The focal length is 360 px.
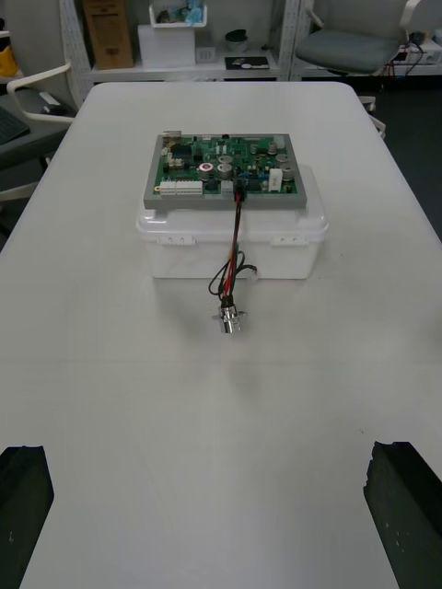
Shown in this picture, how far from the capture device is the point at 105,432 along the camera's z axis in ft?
1.313

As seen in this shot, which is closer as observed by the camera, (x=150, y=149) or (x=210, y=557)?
(x=210, y=557)

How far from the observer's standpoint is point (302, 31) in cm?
228.7

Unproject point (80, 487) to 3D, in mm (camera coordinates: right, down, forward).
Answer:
(-140, 198, 364)

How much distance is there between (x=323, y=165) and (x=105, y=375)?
0.602 m

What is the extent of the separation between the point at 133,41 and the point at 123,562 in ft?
9.866

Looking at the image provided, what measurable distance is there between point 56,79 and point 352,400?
4.576ft

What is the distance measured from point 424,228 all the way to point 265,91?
627 millimetres

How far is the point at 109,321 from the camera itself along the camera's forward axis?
1.630ft

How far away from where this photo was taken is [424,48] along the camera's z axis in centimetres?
249.5

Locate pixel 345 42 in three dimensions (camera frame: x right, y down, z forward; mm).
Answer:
(715, -1404, 1999)

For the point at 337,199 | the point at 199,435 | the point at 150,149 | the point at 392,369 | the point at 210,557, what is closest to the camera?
the point at 210,557

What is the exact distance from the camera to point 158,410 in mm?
417

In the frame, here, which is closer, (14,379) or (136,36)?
(14,379)

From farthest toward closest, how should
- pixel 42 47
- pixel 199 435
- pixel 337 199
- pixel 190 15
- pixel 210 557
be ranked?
1. pixel 190 15
2. pixel 42 47
3. pixel 337 199
4. pixel 199 435
5. pixel 210 557

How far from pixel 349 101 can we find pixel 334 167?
13.56 inches

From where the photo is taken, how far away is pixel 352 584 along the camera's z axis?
1.032ft

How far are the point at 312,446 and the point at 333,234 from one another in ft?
1.183

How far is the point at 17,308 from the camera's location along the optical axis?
1.676 feet

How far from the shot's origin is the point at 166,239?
1.512 feet

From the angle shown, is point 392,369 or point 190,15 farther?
point 190,15

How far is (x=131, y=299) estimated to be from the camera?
52.1cm

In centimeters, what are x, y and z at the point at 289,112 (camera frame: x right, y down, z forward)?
(18.2, -45.9, 91.3)
